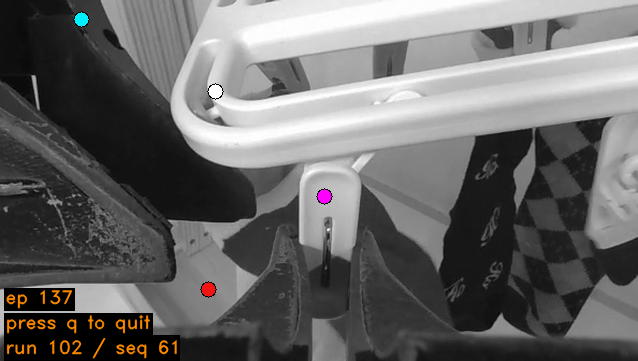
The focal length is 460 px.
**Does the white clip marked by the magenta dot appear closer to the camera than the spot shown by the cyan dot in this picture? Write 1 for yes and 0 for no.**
1

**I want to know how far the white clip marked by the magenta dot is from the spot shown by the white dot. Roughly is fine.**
Close to 43 millimeters.

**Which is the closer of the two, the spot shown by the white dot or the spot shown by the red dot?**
That's the spot shown by the white dot.

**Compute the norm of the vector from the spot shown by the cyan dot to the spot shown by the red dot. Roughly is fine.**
About 486 millimeters, straight-line.

